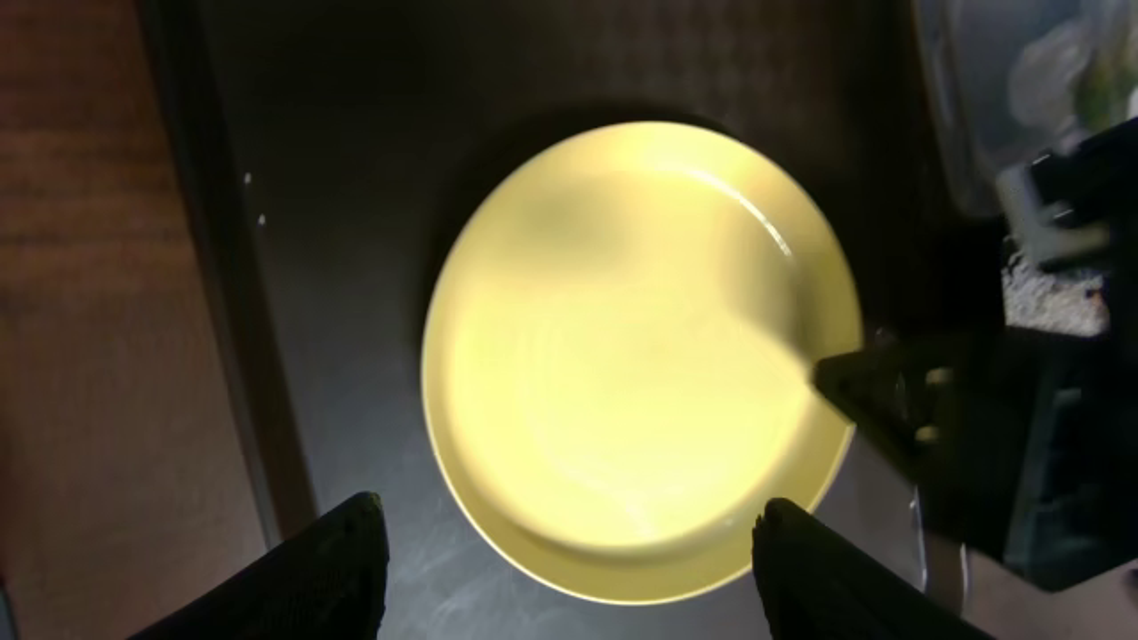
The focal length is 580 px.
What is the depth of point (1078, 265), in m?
0.177
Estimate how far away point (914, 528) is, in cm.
29.3
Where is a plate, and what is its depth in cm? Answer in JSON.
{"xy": [646, 296], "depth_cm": 23.3}
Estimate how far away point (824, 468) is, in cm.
25.4
